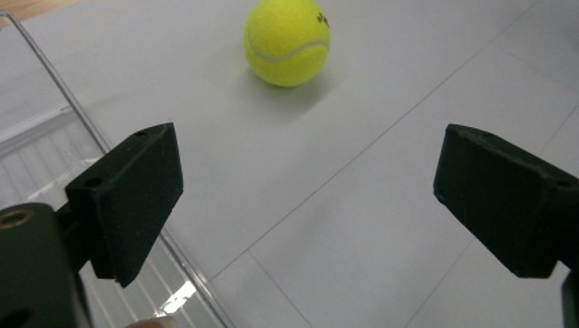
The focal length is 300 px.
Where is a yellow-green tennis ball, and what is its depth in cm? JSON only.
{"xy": [286, 40], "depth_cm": 19.7}
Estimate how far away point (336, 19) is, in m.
0.296
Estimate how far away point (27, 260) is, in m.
0.050
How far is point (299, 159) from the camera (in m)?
0.214
